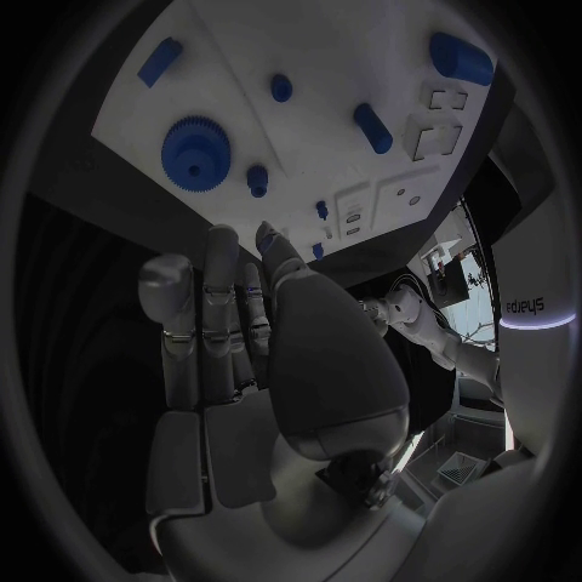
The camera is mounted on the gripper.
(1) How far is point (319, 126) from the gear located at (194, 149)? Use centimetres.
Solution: It's about 10 centimetres.
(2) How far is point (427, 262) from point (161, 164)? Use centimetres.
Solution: It's about 209 centimetres.
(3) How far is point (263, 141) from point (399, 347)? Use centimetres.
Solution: It's about 141 centimetres.
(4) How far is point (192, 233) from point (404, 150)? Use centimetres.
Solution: It's about 30 centimetres.
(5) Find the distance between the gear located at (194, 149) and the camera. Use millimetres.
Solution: Looks like 93 millimetres.
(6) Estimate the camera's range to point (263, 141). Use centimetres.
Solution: Depth: 12 centimetres.
